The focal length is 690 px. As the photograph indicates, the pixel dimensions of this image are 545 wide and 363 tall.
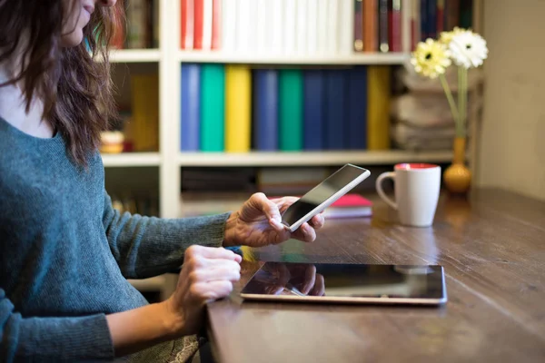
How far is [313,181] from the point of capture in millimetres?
2148

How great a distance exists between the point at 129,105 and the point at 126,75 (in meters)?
0.21

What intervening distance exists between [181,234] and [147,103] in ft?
3.66

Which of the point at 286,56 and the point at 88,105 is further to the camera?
the point at 286,56

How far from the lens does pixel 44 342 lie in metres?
0.77

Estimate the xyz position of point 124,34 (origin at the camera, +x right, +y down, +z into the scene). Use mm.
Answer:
(-440, -440, 2041)

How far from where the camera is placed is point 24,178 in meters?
0.83

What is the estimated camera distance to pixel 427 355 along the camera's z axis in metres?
0.63

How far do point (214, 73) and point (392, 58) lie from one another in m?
0.53

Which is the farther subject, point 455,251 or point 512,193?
point 512,193

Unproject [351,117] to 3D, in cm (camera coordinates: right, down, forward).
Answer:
(25, -20, 212)

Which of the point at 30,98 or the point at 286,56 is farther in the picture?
the point at 286,56

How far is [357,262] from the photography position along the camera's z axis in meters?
1.03

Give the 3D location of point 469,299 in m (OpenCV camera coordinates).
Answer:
(0.23, 0.14, 0.81)

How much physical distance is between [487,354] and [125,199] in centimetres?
177

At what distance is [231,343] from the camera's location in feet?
2.19

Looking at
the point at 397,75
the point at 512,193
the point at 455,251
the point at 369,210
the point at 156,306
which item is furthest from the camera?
the point at 397,75

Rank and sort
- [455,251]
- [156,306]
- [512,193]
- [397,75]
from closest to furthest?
[156,306], [455,251], [512,193], [397,75]

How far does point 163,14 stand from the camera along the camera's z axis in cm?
198

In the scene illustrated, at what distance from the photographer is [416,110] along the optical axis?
2.01m

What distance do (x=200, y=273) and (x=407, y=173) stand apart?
65 centimetres

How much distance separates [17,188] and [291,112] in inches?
53.1

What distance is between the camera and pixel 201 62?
205cm
